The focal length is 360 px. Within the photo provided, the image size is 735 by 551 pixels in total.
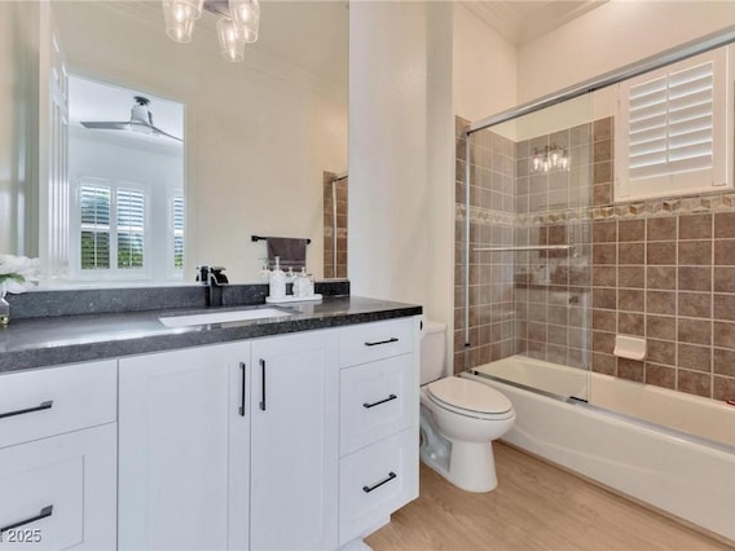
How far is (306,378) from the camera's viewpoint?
45.0 inches

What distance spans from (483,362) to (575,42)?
2.35 m

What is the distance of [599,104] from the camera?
2.32 metres

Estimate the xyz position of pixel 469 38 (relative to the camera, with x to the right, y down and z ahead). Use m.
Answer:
(0.69, -1.60, 2.39)

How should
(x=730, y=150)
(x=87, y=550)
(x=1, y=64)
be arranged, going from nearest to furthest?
(x=87, y=550) → (x=1, y=64) → (x=730, y=150)

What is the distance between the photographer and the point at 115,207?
4.38 ft

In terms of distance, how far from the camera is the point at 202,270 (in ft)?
4.89

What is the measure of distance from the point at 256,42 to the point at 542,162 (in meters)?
1.88

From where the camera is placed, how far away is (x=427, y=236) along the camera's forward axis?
238cm

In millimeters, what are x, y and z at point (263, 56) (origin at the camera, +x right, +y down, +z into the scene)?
(-482, -1022, 1687)

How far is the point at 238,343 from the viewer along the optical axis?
1026 mm

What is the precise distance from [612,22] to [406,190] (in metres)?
1.77

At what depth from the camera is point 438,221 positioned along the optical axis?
2.38 meters

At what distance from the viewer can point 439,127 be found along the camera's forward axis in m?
2.37

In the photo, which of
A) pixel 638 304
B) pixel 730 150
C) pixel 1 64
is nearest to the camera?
pixel 1 64

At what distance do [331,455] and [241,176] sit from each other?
122 centimetres

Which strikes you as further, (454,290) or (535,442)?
(454,290)

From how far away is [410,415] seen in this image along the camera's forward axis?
145 centimetres

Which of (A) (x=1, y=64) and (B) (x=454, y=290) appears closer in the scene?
(A) (x=1, y=64)

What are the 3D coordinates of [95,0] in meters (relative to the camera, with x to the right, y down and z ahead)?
(-0.98, -1.00, 1.34)

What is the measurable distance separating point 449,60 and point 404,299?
5.13ft

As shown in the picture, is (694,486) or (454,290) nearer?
(694,486)

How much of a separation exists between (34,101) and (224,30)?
2.45 ft
